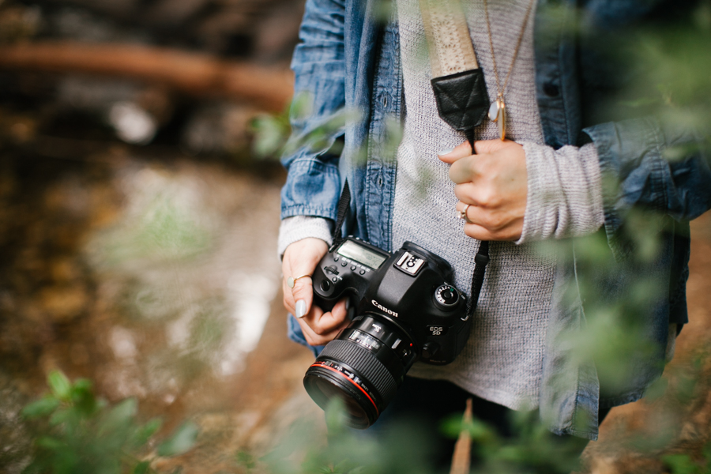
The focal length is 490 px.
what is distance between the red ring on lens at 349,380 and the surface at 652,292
28.8cm.
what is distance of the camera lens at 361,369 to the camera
47.8cm.
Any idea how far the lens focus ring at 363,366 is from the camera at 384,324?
5.1cm.
